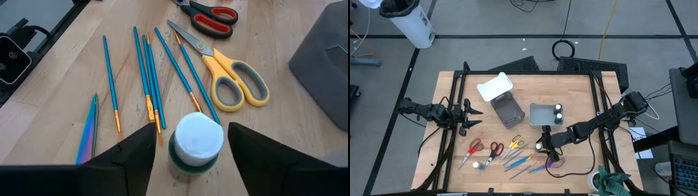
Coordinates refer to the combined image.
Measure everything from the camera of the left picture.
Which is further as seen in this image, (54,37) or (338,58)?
(54,37)

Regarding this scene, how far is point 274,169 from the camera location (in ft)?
0.209

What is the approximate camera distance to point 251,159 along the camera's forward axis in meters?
0.079

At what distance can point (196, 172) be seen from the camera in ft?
0.356

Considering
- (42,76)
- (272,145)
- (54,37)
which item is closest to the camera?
(272,145)

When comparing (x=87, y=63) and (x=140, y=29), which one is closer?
(x=87, y=63)

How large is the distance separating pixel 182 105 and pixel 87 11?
0.775 ft

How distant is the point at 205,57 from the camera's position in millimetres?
246

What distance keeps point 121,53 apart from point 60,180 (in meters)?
0.239

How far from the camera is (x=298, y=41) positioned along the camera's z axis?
0.281 meters

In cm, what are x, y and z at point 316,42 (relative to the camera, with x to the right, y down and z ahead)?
(16.4, -6.7, 20.2)

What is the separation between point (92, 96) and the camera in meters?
0.218

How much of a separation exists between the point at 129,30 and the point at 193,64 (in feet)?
0.392

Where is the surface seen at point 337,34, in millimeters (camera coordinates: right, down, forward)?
(167, -67, 179)

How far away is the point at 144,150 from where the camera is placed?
0.258 ft

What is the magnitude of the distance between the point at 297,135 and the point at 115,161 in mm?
219

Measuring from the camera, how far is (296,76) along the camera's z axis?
0.242m

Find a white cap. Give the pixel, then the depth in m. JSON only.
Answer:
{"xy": [198, 138], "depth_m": 0.097}
